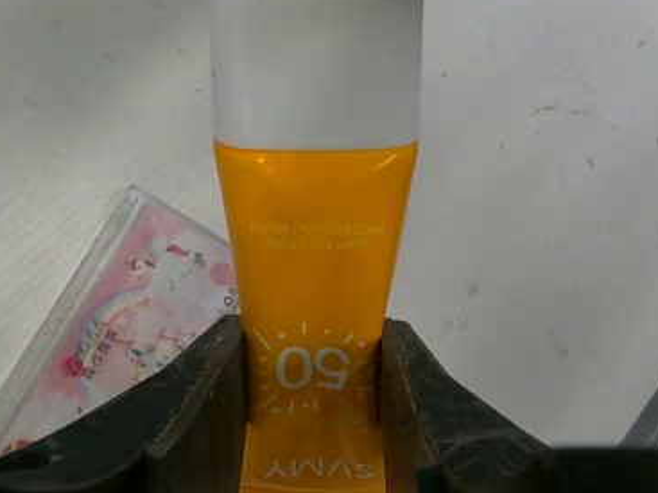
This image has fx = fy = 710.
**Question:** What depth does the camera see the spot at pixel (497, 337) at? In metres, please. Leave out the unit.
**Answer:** 0.315

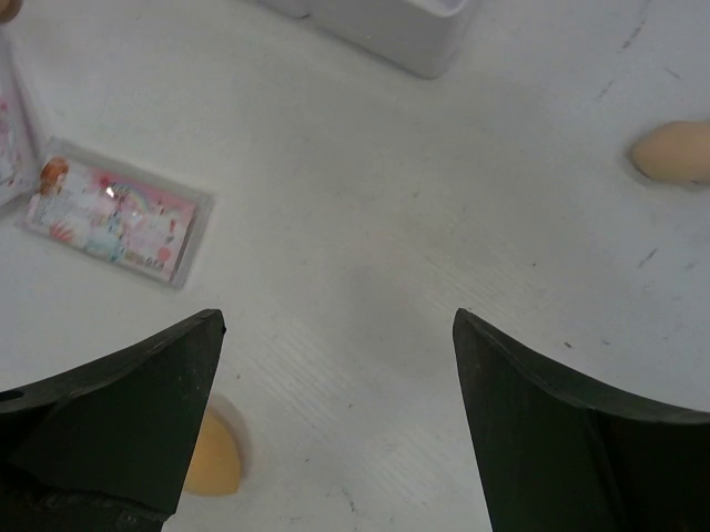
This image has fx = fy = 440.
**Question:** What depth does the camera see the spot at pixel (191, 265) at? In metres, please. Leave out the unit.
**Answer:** 0.278

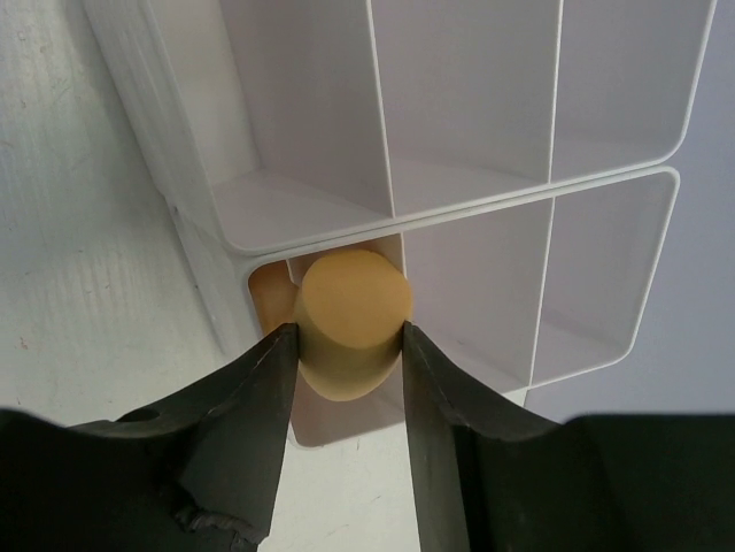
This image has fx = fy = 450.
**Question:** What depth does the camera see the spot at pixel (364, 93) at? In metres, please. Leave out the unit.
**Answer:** 0.126

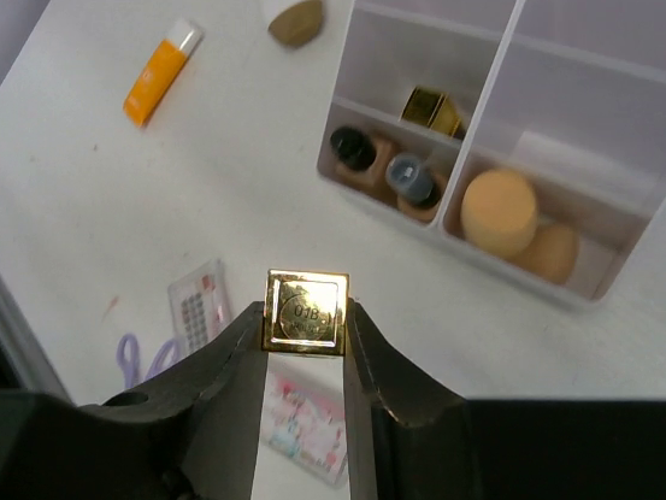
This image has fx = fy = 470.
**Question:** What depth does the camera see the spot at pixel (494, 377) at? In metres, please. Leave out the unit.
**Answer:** 0.313

